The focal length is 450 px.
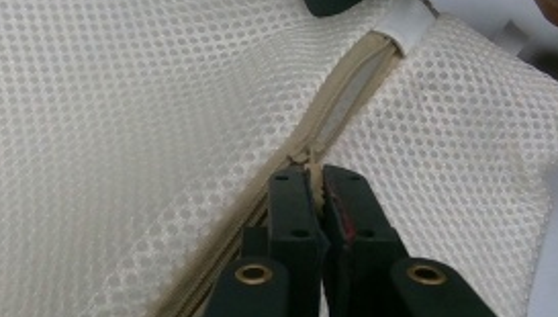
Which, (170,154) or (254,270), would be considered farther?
(170,154)

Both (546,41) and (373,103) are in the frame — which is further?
(546,41)

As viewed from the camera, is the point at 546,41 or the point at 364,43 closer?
the point at 364,43

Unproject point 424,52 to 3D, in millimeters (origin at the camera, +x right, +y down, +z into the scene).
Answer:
(52, -38, 161)

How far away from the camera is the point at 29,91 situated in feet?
0.535

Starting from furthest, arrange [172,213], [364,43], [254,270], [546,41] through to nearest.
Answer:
[546,41], [364,43], [172,213], [254,270]

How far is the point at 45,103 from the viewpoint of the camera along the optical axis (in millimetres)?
163

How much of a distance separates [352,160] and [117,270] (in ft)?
0.235

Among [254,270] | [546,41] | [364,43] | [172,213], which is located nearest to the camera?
[254,270]

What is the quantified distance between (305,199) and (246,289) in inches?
1.12

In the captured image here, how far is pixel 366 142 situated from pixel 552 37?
0.605 feet

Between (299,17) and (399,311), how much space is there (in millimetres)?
137

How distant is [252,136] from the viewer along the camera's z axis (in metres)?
0.131

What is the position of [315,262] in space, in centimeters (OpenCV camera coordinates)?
(0.6, 1.8, 7.7)

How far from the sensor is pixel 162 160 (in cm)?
14.7

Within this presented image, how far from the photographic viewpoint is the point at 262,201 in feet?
0.371

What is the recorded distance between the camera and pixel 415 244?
0.130 m

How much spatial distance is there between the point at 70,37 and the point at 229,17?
0.199 ft

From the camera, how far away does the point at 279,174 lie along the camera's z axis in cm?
10.7

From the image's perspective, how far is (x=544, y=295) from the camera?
16.8cm

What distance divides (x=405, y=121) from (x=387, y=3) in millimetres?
51

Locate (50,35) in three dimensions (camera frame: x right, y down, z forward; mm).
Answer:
(-86, -46, 166)

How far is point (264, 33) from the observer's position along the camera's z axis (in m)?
0.175
